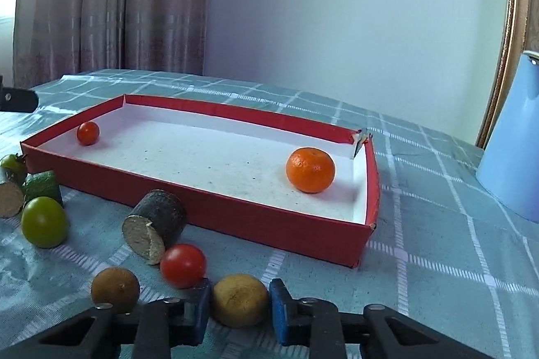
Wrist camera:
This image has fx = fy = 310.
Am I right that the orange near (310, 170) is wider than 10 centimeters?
no
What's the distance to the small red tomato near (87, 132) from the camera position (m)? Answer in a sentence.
In camera coordinates, the small red tomato near (87, 132) has a depth of 0.305 meters.
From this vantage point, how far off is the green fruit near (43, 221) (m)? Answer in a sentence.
The camera is separated from the green fruit near (43, 221) by 0.172 meters.
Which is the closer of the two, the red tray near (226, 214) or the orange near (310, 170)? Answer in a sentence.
Comparing the red tray near (226, 214) and the orange near (310, 170), the smaller distance from the camera belongs to the red tray.
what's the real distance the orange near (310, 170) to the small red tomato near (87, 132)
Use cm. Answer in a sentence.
A string stretched from the orange near (310, 170) to the small red tomato near (87, 132) would measure 23.9 centimeters.
